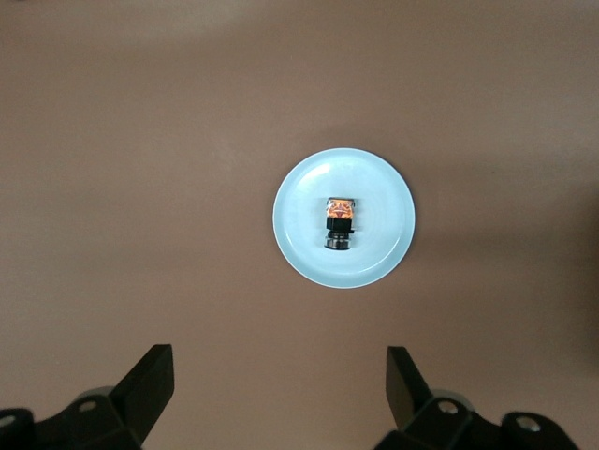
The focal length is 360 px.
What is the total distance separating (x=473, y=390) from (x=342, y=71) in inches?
18.35

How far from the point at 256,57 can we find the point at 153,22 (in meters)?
0.155

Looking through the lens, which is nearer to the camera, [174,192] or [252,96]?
[252,96]

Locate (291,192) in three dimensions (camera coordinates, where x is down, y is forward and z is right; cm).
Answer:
(-4.9, 48.9, -1.5)

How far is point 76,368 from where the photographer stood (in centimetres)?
60.9

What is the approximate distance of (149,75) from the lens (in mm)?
506

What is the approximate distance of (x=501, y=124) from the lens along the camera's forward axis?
44.1cm

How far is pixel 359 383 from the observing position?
0.527 meters

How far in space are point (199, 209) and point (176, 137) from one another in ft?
0.351

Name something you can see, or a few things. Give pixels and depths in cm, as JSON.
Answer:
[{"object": "switch", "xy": [338, 224], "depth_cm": 46.5}]

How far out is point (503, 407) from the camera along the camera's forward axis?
0.497 metres

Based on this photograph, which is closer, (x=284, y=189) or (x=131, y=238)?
(x=284, y=189)

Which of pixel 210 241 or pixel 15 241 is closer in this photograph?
pixel 210 241

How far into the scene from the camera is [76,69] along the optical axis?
1.714ft

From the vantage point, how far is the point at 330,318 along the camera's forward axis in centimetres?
51.8

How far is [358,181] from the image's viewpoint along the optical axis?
0.474 meters

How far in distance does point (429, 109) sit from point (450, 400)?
0.416 metres

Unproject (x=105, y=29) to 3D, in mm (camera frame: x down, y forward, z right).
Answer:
(-281, 506, -277)
